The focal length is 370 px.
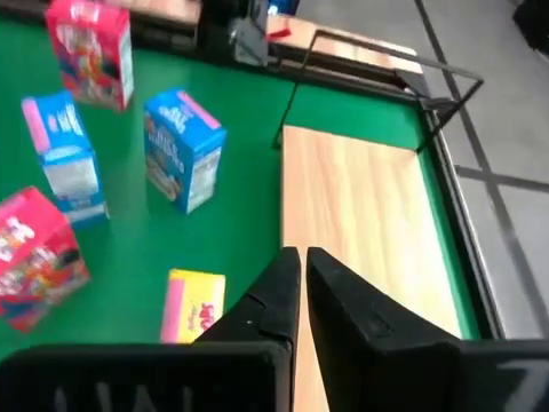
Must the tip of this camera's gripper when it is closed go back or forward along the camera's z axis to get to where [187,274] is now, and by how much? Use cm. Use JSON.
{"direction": "forward", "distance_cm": 19.0}

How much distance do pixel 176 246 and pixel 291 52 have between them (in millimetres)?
393

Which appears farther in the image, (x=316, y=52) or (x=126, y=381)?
(x=316, y=52)

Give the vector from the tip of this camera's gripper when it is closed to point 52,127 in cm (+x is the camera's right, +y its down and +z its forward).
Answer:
(-19.2, -8.2, 19.1)

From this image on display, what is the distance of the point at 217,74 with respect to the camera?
567 mm

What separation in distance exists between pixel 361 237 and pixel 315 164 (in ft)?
0.353

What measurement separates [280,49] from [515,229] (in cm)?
167.8

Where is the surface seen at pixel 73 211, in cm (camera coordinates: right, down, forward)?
(-19.3, 0.5, 35.7)

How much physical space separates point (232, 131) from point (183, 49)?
0.159 m

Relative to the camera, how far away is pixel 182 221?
42.4 centimetres

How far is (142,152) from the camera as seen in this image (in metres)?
0.459

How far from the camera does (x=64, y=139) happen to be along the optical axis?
0.298 m

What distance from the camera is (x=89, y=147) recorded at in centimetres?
30.4

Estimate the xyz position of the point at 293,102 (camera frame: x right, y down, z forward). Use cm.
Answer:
(2.9, -16.1, 57.8)

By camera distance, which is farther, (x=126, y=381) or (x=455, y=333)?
(x=455, y=333)

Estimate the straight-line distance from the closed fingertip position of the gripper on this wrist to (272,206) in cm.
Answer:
35.9

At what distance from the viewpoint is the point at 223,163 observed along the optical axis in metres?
0.482

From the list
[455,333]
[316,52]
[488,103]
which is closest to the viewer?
[455,333]

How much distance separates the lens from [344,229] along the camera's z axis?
423 mm

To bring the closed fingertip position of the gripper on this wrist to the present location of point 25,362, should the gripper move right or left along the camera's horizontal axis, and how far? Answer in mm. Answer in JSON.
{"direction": "left", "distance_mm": 33}

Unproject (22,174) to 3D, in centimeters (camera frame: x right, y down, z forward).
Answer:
(-27.6, -3.5, 40.4)

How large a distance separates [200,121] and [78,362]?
330 mm

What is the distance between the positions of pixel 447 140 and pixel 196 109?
1.950 m

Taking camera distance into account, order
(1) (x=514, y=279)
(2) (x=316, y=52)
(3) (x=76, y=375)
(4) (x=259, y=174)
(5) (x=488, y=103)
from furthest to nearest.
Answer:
(5) (x=488, y=103)
(1) (x=514, y=279)
(2) (x=316, y=52)
(4) (x=259, y=174)
(3) (x=76, y=375)

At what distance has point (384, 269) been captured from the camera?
0.410 m

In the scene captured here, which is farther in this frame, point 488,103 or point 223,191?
point 488,103

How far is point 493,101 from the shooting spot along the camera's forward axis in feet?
7.640
